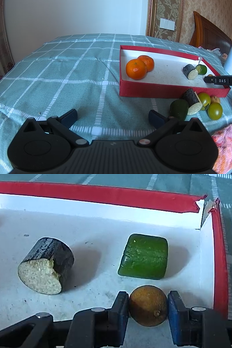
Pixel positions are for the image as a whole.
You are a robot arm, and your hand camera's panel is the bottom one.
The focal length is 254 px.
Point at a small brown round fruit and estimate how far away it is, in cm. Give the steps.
Position in the image: (148, 306)
Opposite edges: (148, 284), (148, 326)
Size in pixels = 326 − 284 = 42 px
True size ≈ 2.3 cm
Distance from the camera = focal length × true size / size in pixels = 254 × 2.3 / 42 = 13.9 cm
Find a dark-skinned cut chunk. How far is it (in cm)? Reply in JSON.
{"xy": [47, 265], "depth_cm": 15.7}
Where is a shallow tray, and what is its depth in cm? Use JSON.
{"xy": [220, 256], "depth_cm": 17.1}
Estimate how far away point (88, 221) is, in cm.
25.0
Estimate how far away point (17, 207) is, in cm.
26.5
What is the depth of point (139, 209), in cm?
24.9
